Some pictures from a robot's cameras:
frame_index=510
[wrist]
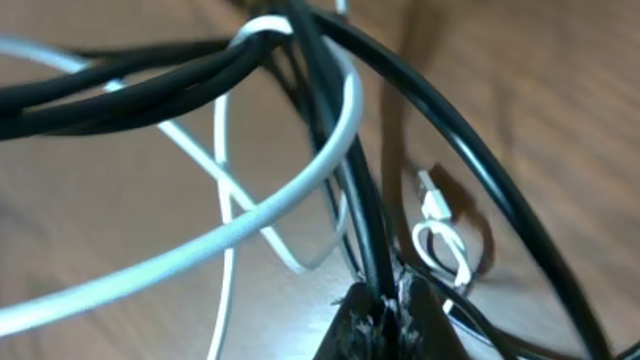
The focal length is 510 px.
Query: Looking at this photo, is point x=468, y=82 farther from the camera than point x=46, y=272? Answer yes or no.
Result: No
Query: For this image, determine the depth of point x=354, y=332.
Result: 2.9 inches
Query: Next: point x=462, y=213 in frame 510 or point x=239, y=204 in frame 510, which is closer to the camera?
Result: Point x=462, y=213 in frame 510
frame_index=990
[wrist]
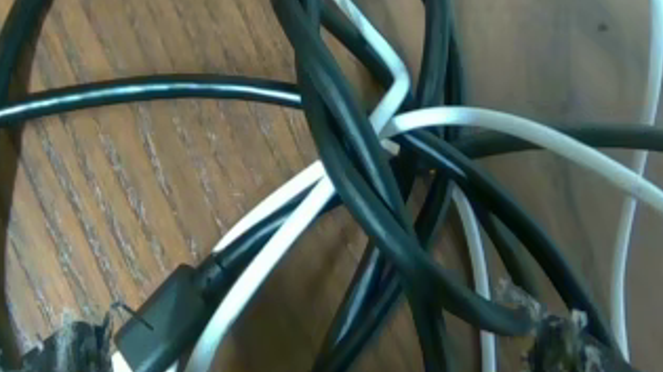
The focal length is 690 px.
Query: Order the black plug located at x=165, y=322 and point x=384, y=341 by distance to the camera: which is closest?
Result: The black plug located at x=165, y=322
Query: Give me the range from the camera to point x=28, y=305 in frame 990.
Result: 5.3 inches
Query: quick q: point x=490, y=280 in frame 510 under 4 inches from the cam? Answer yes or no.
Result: No
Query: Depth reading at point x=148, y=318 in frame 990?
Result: 5.1 inches
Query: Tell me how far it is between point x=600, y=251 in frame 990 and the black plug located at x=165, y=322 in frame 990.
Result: 4.4 inches
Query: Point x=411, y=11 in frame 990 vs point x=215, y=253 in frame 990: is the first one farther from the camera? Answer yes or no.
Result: Yes
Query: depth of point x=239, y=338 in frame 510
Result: 11.2 inches
